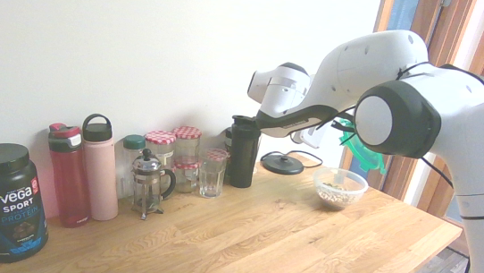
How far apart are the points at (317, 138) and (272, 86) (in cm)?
23.1
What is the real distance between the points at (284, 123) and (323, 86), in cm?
15.0
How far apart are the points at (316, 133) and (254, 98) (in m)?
0.20
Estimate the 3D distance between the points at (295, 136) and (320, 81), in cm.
37.2
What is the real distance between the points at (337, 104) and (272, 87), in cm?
22.5
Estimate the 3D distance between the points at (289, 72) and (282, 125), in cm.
14.1
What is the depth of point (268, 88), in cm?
85.4
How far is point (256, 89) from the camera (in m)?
0.91
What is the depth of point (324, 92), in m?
0.63
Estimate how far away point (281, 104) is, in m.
0.82
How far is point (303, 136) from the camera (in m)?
0.97
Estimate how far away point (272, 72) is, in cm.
85.7
